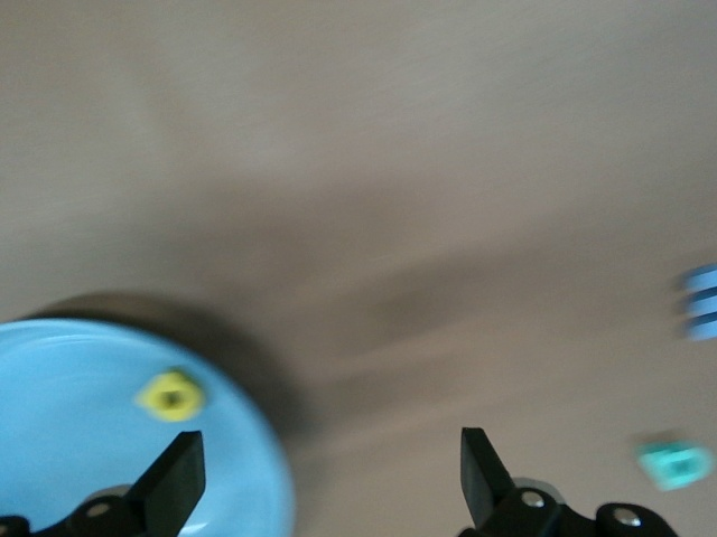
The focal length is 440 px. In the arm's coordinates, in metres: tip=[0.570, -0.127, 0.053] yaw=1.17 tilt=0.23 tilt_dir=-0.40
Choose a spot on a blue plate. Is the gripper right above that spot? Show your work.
Blue plate: at (67, 449)
Going straight down, the gripper lands at: (341, 357)
Gap right in the picture ≈ -0.149 m
Gap up in the picture ≈ -0.049 m
Picture right, in the arm's axes = (cos(yaw), sin(yaw)) = (cos(1.17), sin(1.17)) = (0.390, 0.921)
Picture up, in the arm's axes = (-sin(yaw), cos(yaw)) = (-0.921, 0.390)
Move = gap right × picture right + gap up × picture up = -0.149 × (0.390, 0.921) + (-0.049) × (-0.921, 0.390) = (-0.013, -0.156) m
New position = tip + move = (0.570, -0.127) + (-0.013, -0.156) = (0.557, -0.283) m
Length of the move = √((-0.013)² + (-0.156)²) = 0.157 m
Lined up (within 0.02 m)? 0.157 ≥ 0.02, so no
